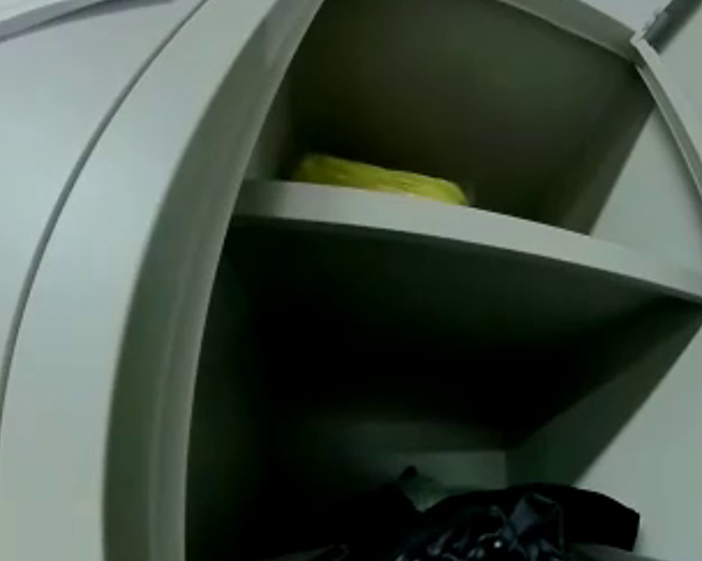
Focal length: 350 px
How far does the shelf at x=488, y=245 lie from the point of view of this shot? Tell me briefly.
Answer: Roughly 154 mm.
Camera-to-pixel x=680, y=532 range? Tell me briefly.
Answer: It's 124 mm away.
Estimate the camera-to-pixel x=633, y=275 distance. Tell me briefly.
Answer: About 153 mm from the camera.
